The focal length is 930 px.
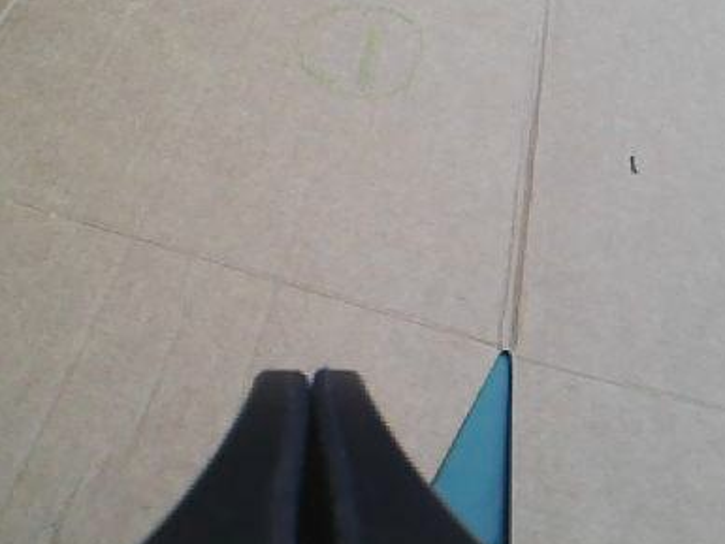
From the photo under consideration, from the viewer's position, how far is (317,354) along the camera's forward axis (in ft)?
0.834

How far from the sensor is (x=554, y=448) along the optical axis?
0.248m

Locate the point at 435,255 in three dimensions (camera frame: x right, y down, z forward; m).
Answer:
(0.022, -0.005, 0.280)

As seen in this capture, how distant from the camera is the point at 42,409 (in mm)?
234

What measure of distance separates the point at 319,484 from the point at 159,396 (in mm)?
152

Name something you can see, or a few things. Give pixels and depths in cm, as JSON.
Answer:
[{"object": "lid", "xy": [262, 106], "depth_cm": 30.8}]

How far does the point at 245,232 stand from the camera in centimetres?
27.5

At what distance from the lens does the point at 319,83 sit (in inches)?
12.49

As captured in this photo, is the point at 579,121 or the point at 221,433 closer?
the point at 221,433

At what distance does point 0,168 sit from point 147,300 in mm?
67

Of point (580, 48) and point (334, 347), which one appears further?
point (580, 48)

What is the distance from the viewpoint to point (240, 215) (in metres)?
0.279

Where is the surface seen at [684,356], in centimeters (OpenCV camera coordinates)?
(8.9, 2.3, 27.1)

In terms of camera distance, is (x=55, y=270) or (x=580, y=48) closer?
(x=55, y=270)

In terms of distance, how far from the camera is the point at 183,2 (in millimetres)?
333

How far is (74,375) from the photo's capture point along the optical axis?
0.240 metres

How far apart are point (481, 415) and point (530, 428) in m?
0.013

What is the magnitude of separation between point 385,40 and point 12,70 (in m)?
0.131
